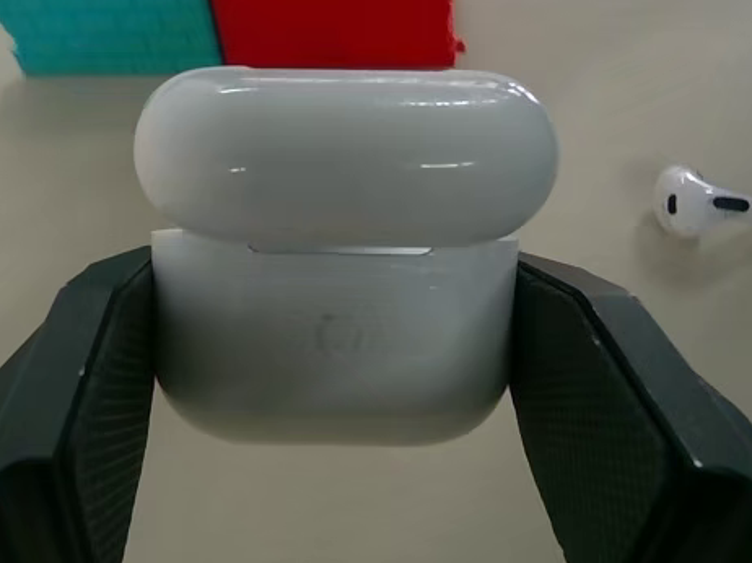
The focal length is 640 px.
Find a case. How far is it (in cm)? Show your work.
Location: (342, 243)
Endpoints: (341, 442), (347, 70)
Size in pixels = √((347 − 341)² + (442 − 70)²) = 372 px
Real size ≈ 5.0 cm
Distance from the camera = focal length × real size ÷ size in pixels = 640 × 5.0 ÷ 372 = 8.6 cm
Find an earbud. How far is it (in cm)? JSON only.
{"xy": [718, 202], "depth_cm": 20.8}
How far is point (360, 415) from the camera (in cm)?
8.5
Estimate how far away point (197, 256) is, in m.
0.085
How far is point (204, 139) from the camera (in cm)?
7.8
